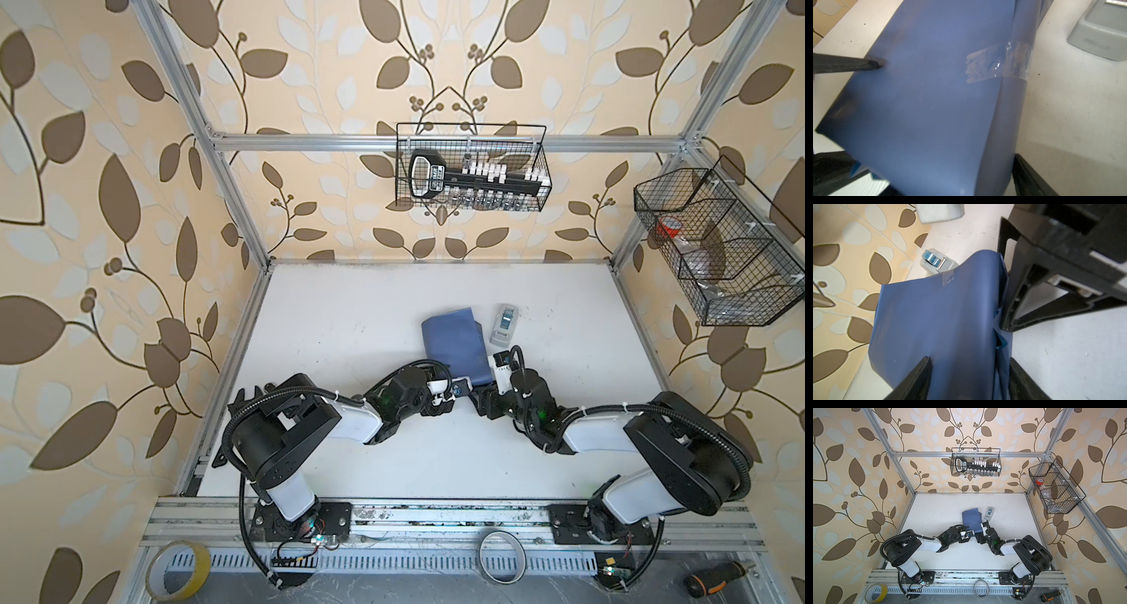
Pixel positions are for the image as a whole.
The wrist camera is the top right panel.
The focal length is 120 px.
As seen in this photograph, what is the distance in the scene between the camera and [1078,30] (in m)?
0.121

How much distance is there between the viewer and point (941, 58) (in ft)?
0.273

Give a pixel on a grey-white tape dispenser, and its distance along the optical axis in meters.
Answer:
[1106,29], 0.106 meters

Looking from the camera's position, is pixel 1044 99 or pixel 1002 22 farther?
pixel 1044 99

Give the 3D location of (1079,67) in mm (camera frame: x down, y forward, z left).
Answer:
(-30, 127, -112)

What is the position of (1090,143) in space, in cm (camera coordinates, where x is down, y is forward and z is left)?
(3.5, 10.4, -9.8)

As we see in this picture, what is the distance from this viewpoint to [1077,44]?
131 mm

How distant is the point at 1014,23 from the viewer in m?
0.076

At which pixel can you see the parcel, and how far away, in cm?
(931, 108), 6.9 cm

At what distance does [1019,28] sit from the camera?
0.074 meters

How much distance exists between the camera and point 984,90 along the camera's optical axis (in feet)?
0.215

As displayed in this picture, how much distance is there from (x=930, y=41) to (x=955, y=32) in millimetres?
22

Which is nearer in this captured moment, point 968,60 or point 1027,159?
point 968,60

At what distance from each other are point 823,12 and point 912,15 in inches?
24.21

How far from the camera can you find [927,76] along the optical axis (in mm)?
81

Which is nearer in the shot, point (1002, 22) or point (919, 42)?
point (1002, 22)

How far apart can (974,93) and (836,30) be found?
0.647 meters

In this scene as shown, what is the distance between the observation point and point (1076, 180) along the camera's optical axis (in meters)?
0.099

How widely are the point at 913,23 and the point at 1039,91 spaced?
14.5 cm
